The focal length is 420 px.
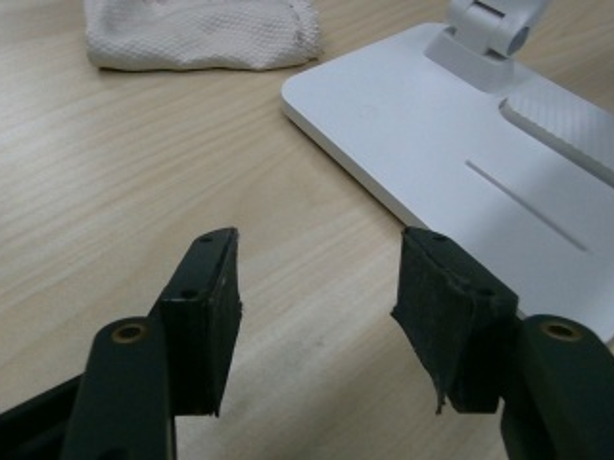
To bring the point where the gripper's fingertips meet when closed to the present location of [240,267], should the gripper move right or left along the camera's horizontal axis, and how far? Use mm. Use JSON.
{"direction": "left", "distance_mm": 29}

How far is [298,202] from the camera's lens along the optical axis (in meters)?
0.18

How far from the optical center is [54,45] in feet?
0.77

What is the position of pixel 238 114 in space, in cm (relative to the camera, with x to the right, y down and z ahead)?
(-3.5, -5.9, 21.0)

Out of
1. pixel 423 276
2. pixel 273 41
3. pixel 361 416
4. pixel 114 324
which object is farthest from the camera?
pixel 273 41

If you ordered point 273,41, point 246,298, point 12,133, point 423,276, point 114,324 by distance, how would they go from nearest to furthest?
point 114,324
point 423,276
point 246,298
point 12,133
point 273,41

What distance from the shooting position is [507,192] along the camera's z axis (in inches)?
6.73

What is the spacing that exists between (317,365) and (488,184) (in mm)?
100

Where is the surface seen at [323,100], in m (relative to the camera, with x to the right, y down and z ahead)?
(0.008, -0.062, 0.199)

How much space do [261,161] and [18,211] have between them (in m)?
0.10

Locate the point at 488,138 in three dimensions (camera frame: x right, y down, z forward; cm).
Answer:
(8.1, -4.1, 18.9)

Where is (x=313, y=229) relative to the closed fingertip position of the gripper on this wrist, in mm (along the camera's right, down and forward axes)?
(-2, -8, 56)

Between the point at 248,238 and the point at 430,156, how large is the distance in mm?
85

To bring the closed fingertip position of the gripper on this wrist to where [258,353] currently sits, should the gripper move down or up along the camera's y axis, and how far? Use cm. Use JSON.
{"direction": "down", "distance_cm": 3.3}

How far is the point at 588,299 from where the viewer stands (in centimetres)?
14.2

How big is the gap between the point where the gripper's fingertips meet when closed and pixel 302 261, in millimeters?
46

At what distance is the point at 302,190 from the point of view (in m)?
0.18

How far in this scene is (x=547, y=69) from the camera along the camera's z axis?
263 mm

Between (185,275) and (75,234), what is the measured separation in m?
0.10

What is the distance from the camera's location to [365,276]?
0.16 m

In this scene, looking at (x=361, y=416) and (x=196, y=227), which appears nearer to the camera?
(x=361, y=416)

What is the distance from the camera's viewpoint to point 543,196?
0.17 m

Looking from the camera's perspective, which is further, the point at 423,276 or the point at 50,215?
the point at 50,215

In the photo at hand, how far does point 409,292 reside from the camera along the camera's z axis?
3.79 inches

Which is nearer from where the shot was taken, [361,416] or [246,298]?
[361,416]

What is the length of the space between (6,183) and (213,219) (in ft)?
0.30

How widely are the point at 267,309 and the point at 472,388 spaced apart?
3.23 inches
